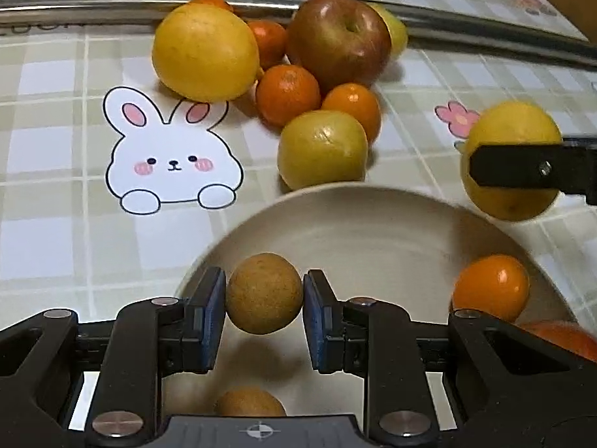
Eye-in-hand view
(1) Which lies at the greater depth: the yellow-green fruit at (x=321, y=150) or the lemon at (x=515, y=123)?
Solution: My answer is the yellow-green fruit.
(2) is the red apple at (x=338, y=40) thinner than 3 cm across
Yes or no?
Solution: no
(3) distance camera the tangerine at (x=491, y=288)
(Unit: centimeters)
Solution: The camera is 18.4 cm from the tangerine at (x=491, y=288).
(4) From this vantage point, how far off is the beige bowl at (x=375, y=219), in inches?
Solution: It's 9.1 in away.
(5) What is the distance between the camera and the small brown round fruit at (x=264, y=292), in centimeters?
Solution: Around 14.6 cm.
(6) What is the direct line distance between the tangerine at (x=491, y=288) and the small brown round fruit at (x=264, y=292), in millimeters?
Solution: They're about 103 mm apart.
